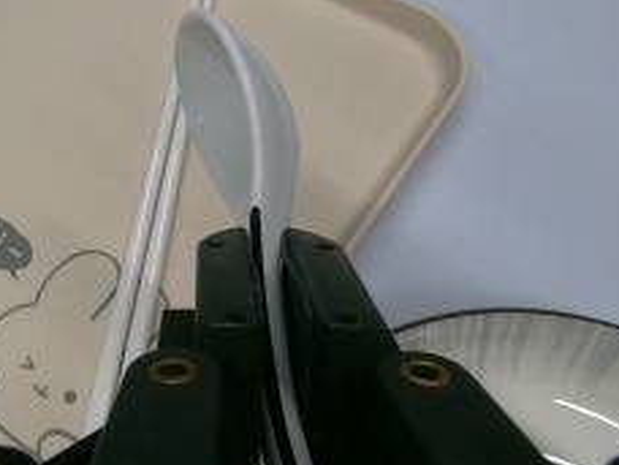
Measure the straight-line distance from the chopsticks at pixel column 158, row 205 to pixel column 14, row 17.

12.6 centimetres

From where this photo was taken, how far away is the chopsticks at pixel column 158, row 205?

22.3 centimetres

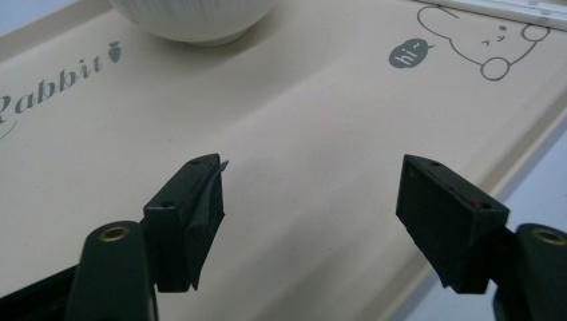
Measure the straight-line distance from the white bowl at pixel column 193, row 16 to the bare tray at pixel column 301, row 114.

7.4 centimetres

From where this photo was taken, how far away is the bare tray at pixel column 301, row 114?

16.5 centimetres

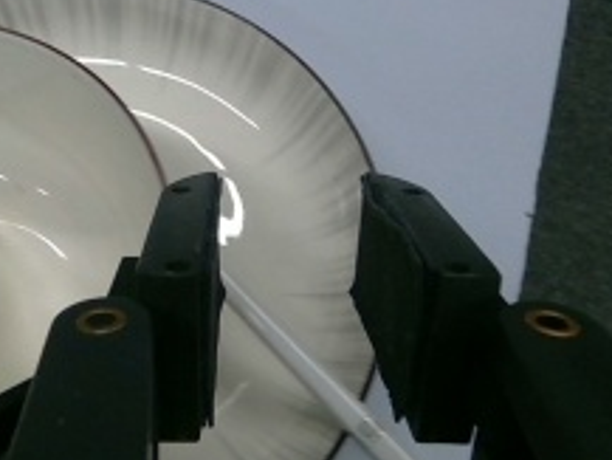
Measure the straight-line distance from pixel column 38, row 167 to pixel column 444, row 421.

12.9 centimetres

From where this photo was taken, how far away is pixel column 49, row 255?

18.1 centimetres

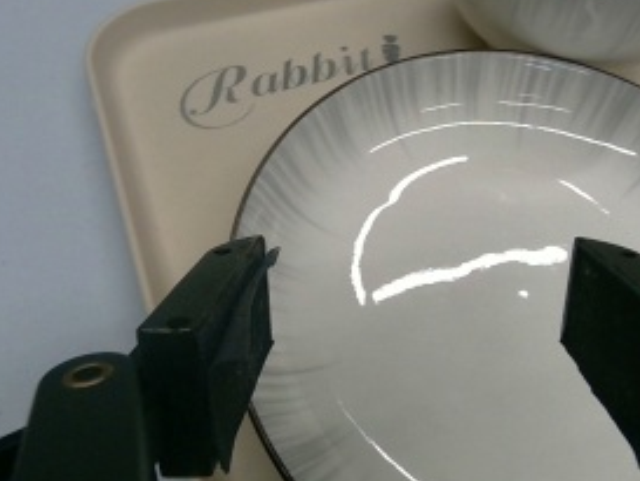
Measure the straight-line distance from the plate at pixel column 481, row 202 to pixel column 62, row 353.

15.3 centimetres

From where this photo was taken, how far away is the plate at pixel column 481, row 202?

19.2 centimetres

